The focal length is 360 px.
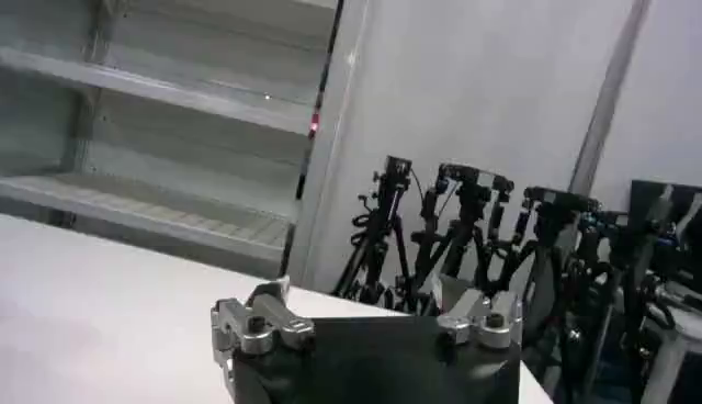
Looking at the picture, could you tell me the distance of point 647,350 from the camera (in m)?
1.057

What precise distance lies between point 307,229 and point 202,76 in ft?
2.298

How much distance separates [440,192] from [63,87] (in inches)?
53.11

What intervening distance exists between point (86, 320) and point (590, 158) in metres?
1.764

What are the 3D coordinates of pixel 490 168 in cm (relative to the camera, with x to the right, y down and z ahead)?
(57.8, -17.3, 154.9)

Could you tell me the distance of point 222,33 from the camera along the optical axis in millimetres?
1339

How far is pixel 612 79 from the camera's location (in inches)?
58.25

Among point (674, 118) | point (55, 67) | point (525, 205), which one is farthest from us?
point (674, 118)

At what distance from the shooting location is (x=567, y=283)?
1.045m

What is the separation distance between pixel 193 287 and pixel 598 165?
1652mm

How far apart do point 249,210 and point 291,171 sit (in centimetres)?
22.0

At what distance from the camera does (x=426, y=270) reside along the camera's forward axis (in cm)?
114.9

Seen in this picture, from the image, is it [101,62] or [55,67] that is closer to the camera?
[55,67]

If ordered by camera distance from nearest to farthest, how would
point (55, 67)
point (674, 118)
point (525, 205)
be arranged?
1. point (55, 67)
2. point (525, 205)
3. point (674, 118)

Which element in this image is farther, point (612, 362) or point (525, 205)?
point (525, 205)

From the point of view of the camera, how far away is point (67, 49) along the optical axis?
4.082 feet

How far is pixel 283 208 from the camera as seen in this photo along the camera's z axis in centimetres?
139.4

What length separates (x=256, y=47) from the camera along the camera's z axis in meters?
1.346

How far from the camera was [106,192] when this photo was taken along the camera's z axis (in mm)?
1182

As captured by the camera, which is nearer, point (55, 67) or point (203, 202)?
point (55, 67)

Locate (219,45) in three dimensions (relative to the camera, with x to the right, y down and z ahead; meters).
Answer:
(-0.506, -0.608, 1.345)

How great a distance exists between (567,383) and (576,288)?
306 millimetres

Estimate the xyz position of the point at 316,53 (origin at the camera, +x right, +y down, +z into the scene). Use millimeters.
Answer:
(-145, -578, 1347)
